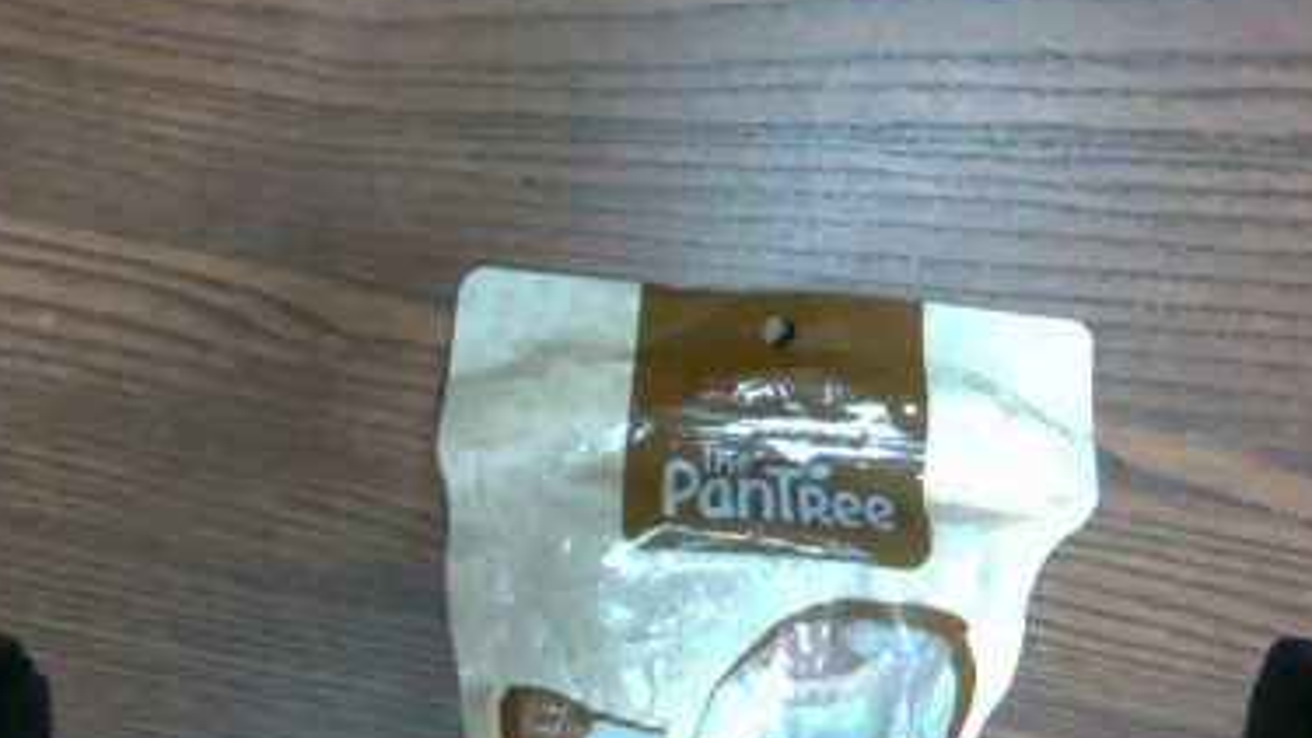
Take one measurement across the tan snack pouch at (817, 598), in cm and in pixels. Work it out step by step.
Physical span ~ 13.9 cm
Edge pixels: (449, 598), (1026, 598)
Span in pixels = 1026 - 449 = 577 px
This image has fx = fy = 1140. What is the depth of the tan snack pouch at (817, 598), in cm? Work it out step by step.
Distance = focal length * physical span / span in pixels = 1140 * 13.9 / 577 = 27.5 cm
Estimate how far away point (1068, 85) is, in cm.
27.6
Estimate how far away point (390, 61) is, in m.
0.272
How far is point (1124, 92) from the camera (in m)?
0.277
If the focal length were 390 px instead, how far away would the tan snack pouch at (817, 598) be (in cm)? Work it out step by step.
Distance = focal length * physical span / span in pixels = 390 * 13.9 / 577 = 9.4 cm
